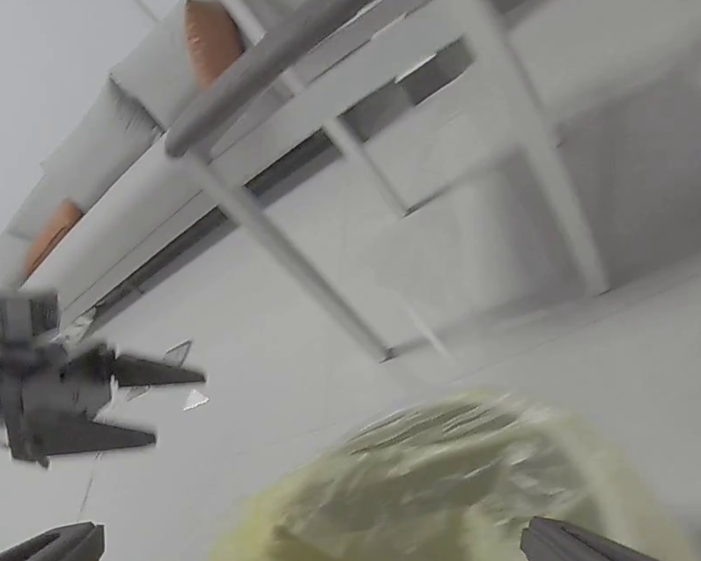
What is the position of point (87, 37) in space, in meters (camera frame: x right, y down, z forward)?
(-1.311, -1.260, 1.946)

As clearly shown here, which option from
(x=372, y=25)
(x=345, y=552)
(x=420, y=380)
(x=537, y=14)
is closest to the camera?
(x=345, y=552)

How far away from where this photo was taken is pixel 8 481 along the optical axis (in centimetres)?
154.4

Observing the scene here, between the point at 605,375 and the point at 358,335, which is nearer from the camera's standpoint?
the point at 605,375

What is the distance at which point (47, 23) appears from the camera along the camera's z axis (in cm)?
188.2

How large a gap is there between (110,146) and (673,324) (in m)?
2.194

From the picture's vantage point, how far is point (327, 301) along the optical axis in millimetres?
644

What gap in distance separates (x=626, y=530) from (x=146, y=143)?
7.182 feet

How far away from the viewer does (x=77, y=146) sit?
77.34 inches

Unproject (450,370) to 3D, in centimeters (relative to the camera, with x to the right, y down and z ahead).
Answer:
(13.8, 12.2, 61.5)

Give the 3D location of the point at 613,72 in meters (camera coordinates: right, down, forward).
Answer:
(0.546, -0.427, 0.835)

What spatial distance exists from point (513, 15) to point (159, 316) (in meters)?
1.659

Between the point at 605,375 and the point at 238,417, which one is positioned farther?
the point at 238,417

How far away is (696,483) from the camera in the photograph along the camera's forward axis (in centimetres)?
33.4

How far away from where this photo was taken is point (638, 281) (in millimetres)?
514

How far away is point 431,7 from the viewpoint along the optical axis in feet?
1.173

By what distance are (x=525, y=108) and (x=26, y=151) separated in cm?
294.6

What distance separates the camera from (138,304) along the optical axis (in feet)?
6.357

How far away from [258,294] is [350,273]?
329mm

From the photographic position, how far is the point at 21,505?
1.267 m

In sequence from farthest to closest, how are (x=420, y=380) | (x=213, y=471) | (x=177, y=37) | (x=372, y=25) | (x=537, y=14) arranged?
(x=177, y=37) > (x=537, y=14) > (x=213, y=471) > (x=420, y=380) > (x=372, y=25)

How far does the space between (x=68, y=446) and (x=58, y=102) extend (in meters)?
2.655

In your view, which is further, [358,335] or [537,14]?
[537,14]
